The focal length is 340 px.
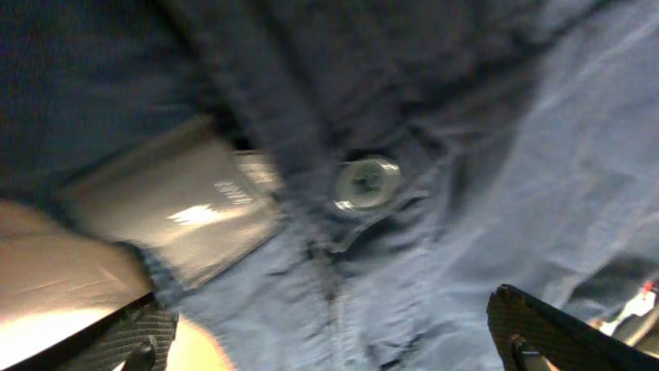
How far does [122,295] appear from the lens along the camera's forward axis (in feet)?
0.307

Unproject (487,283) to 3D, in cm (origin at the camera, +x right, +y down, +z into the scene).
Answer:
(9.5, 6.0, 20.4)

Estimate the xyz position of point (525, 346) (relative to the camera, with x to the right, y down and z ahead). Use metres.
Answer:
(0.047, 0.039, 0.081)

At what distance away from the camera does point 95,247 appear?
8.4 centimetres

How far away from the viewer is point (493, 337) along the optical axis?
0.094 m

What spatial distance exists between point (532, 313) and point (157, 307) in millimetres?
92

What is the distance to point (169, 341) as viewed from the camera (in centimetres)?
9.4

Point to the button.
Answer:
(367, 180)

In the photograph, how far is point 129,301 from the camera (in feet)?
0.313

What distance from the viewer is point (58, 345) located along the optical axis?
6.1 cm

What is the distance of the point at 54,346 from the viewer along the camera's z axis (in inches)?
2.40

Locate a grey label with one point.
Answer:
[185,206]

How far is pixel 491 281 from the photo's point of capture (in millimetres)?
206
